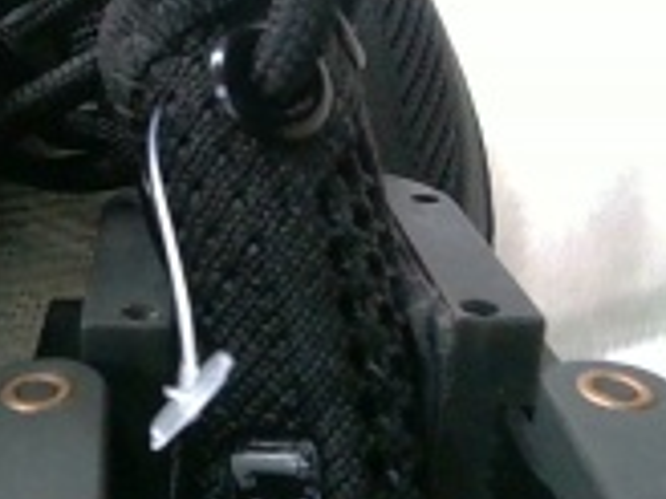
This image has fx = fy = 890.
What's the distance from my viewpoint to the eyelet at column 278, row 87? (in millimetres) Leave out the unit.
81
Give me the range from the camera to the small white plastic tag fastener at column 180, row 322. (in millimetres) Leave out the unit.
79
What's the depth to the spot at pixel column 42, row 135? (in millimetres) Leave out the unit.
110
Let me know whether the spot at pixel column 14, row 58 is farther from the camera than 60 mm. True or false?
true
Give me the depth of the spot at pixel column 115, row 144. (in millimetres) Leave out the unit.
106
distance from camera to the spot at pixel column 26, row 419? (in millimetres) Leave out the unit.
68
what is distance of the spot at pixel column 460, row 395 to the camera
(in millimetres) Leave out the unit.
82
